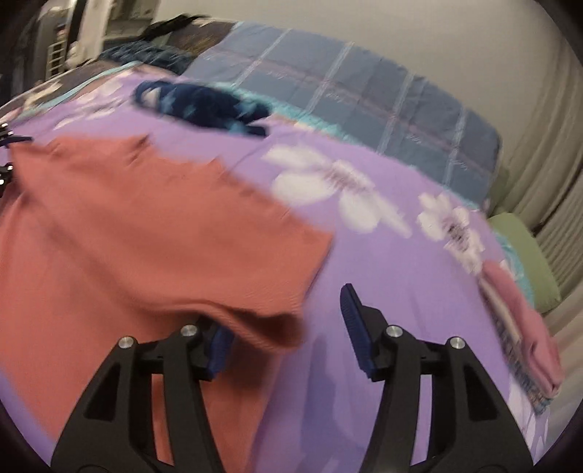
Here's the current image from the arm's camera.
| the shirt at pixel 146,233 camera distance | 13.7 cm |
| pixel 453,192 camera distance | 74.3 cm |
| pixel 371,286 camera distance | 17.0 cm |
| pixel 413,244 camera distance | 25.2 cm |
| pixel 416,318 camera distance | 15.9 cm |
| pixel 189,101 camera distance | 31.6 cm |
